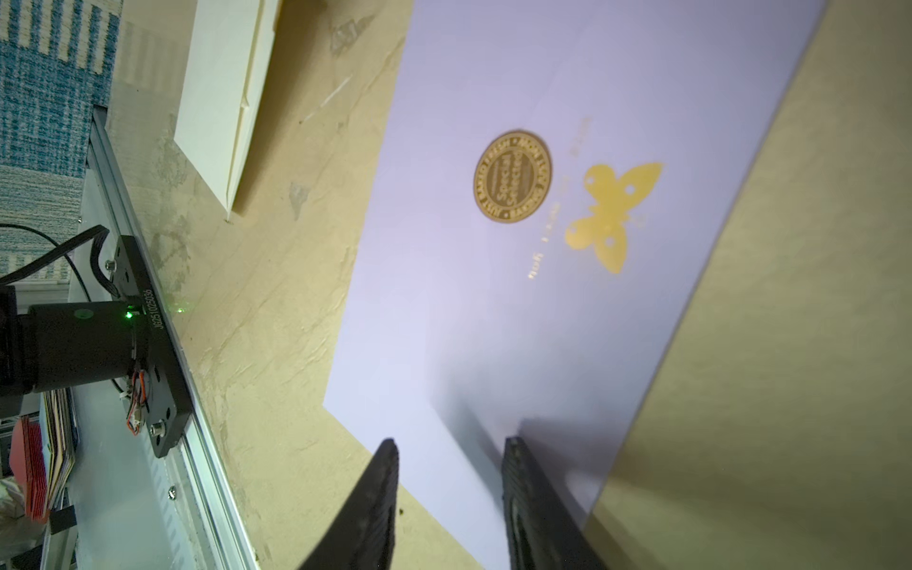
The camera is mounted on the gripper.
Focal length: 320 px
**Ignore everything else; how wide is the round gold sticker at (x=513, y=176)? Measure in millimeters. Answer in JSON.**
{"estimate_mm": 24}

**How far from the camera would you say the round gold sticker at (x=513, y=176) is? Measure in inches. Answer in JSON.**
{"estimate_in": 3.8}

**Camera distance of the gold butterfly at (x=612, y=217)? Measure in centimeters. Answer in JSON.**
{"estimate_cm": 8.2}

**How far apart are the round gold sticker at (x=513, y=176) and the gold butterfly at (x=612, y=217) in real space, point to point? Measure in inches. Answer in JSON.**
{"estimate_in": 1.2}

